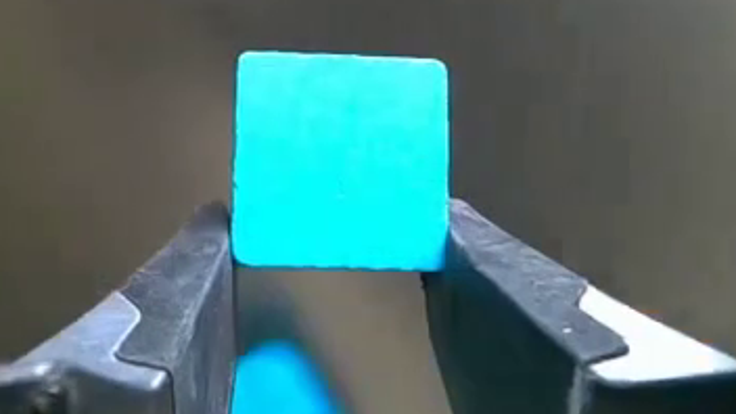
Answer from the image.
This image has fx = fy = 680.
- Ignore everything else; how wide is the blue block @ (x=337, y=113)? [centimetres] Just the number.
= 3.1
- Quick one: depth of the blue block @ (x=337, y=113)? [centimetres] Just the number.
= 9.8
